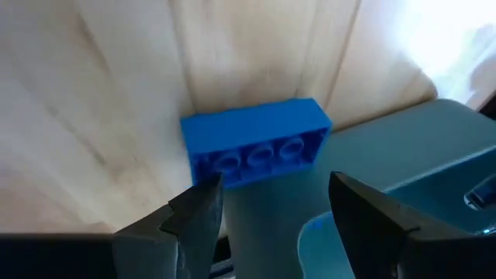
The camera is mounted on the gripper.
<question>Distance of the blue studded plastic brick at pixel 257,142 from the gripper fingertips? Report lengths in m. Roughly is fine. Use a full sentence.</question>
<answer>The straight-line distance between the gripper tips and the blue studded plastic brick at pixel 257,142 is 0.02m.</answer>
